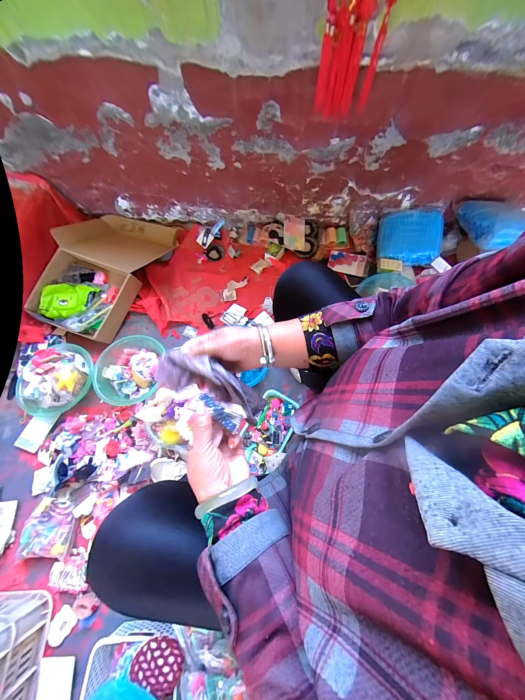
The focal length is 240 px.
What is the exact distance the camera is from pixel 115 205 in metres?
1.090

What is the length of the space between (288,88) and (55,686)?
5.306ft

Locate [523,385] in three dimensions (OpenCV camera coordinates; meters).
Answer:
(0.124, 0.017, 0.114)

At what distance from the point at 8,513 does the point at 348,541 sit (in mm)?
1021

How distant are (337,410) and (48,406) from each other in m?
0.903

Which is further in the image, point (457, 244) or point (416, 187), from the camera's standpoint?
point (457, 244)

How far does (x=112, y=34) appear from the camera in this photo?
24.97 inches

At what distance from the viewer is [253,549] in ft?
0.750

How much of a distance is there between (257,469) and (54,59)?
1309 mm

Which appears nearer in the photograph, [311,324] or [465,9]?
[311,324]

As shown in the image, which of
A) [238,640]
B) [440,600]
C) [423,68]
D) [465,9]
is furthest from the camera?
[423,68]

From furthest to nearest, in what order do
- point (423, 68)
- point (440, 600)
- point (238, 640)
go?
point (423, 68), point (238, 640), point (440, 600)

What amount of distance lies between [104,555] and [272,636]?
0.666ft

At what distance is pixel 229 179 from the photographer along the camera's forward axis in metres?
0.924

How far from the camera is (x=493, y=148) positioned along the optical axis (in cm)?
74.2

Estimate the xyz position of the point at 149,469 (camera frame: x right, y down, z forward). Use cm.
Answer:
(-33.2, 35.1, 70.4)

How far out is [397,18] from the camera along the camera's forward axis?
52.1cm

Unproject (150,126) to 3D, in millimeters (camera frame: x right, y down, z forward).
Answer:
(-370, -741, 795)

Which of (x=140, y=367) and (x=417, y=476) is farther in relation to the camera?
(x=140, y=367)

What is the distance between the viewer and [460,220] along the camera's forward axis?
0.900 meters

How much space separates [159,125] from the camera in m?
0.791

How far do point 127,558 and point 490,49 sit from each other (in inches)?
46.81

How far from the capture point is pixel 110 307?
91.1 cm
